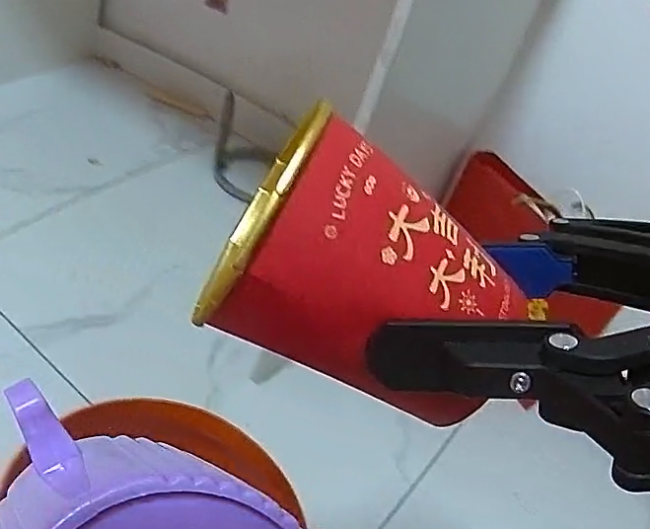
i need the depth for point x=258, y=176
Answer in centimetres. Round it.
The depth is 132cm.
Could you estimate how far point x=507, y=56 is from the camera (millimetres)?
953mm, roughly.
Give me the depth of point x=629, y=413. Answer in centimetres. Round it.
11cm.
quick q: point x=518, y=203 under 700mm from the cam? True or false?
false
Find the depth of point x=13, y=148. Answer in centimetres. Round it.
Close to 116cm.
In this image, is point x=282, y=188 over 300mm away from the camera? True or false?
false
